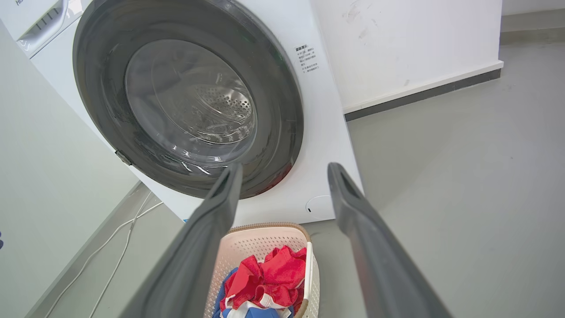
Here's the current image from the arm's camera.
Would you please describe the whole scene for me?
A white front-loading washing machine stands on a grey floor beside a pale wall, appearing tilted in the view. In front of it is a light-coloured basket holding red, blue and white fabric. Two dark gripper fingers reach in from the bottom of the photo.

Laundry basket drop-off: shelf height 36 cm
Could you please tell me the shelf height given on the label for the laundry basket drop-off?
36 cm

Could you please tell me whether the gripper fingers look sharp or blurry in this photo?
The gripper fingers look blurry.

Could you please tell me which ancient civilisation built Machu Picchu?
The Inca civilisation

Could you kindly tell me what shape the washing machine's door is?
The washing machine's door is round.

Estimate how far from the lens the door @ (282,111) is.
0.410m

